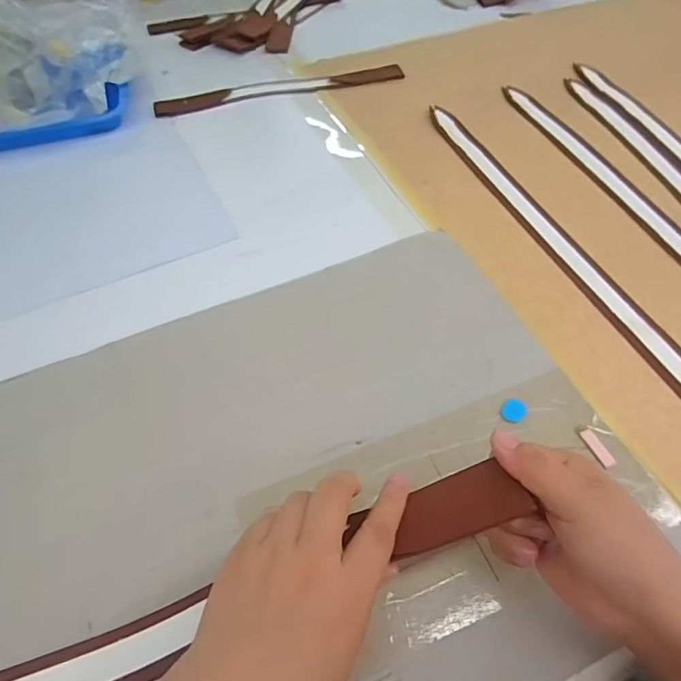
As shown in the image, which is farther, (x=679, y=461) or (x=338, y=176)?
(x=338, y=176)

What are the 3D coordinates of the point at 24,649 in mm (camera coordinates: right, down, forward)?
(-198, 194, 301)

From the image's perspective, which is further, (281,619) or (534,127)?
(534,127)

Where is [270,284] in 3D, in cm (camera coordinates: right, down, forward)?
(-7.0, -5.7, 48.3)

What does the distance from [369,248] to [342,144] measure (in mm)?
184

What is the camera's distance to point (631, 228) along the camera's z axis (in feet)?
1.64

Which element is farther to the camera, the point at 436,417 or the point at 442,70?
the point at 442,70

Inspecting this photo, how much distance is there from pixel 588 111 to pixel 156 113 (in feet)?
1.91

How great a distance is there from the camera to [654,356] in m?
0.40

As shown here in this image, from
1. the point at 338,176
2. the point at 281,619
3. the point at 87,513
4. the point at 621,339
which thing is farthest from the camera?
the point at 338,176

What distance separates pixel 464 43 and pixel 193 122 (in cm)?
43.2

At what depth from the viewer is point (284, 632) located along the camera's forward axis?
206 mm

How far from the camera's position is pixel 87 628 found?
0.988 ft

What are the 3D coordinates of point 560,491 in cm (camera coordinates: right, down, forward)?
(11.3, 7.7, 24.6)

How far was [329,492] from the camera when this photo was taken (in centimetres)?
24.9

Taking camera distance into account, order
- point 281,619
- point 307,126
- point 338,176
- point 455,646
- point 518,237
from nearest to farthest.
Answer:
1. point 281,619
2. point 455,646
3. point 518,237
4. point 338,176
5. point 307,126

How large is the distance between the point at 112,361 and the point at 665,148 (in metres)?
0.66

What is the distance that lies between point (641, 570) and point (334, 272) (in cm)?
33.9

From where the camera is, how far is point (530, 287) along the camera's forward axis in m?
0.46

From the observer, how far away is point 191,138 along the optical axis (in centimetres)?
61.6

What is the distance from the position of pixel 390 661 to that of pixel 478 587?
7.1cm

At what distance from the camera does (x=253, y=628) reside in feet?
0.68

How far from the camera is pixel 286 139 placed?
60.9 cm
